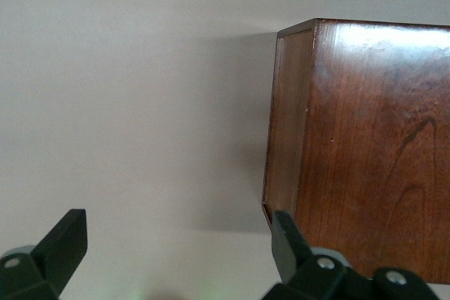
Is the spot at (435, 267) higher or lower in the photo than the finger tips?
Lower
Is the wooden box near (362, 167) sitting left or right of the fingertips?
Right
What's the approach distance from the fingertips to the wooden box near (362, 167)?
23.8 cm
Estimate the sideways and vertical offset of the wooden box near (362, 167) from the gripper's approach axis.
Right by 22.0 cm, down by 3.6 cm
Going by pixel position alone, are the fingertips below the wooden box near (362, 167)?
Yes
